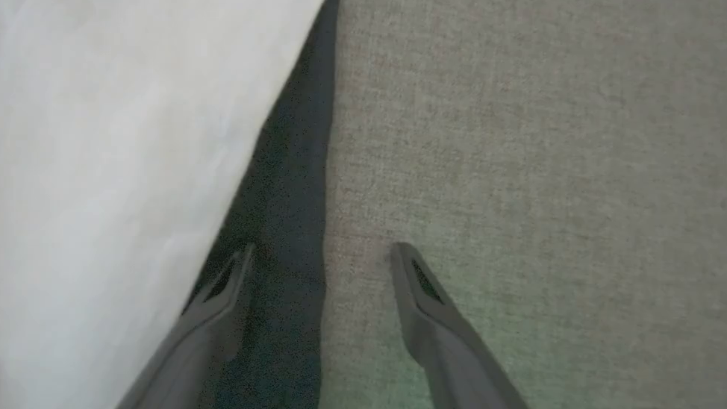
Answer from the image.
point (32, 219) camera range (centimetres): 8.2
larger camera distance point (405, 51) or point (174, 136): point (405, 51)
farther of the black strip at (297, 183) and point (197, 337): black strip at (297, 183)
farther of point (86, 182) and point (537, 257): point (537, 257)
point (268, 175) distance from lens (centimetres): 9.6
